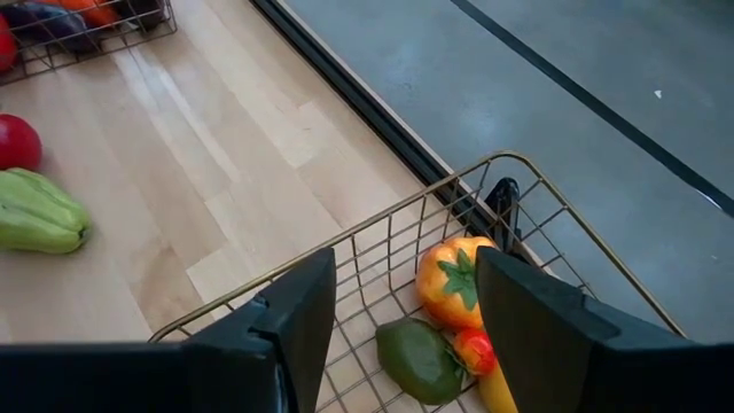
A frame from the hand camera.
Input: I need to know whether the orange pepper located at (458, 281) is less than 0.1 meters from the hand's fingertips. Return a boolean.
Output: False
